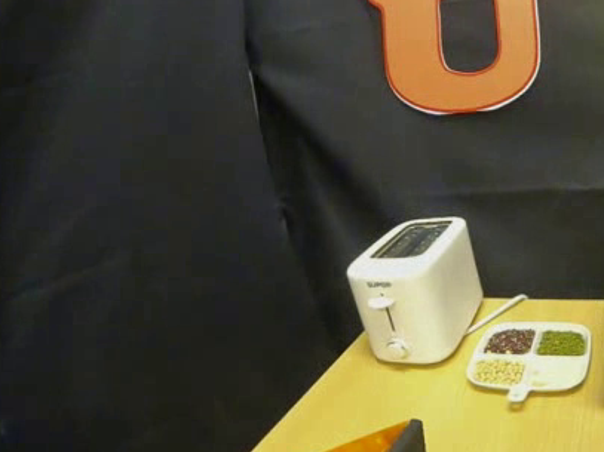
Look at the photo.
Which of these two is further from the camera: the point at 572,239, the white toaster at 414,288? point at 572,239
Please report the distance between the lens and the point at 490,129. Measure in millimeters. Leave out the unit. 665
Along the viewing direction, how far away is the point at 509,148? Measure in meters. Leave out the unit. 0.655
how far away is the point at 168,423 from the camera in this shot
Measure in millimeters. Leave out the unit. 708
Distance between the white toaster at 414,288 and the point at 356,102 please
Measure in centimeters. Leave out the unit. 40.3
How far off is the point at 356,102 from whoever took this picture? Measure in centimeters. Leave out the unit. 77.3
